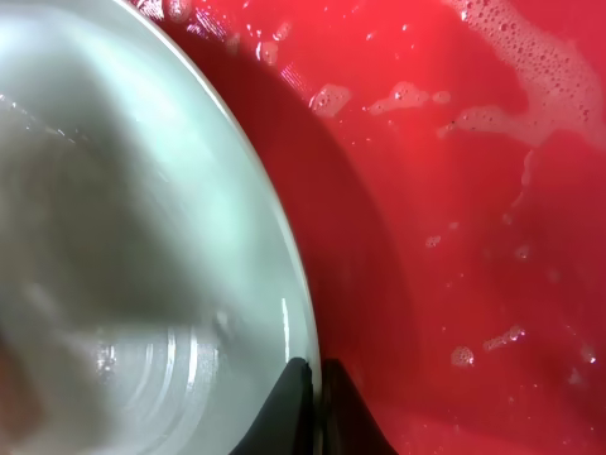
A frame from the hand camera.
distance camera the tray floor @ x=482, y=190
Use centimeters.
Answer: 8.1 centimeters
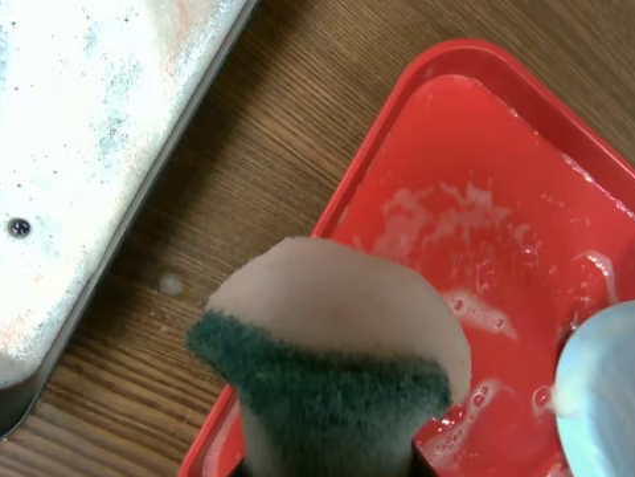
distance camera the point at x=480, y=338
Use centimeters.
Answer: 25.5 centimeters
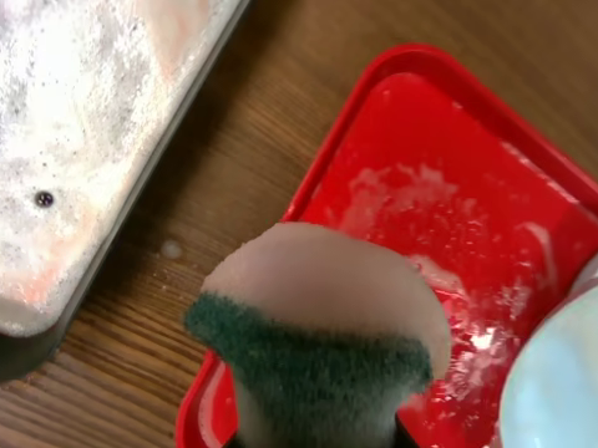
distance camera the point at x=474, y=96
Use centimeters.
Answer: 26.2 centimeters
